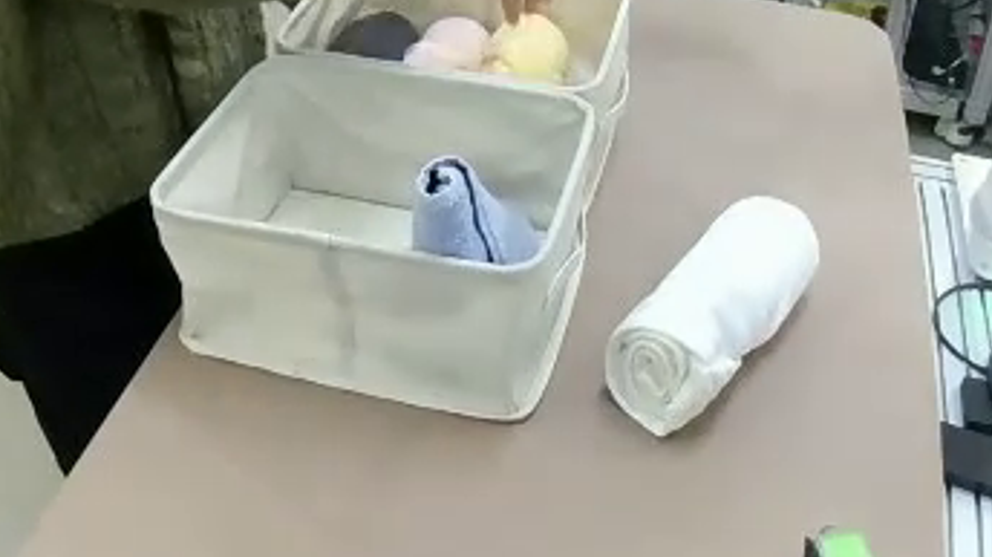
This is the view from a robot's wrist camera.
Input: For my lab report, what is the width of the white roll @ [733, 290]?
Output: 0.080 m.
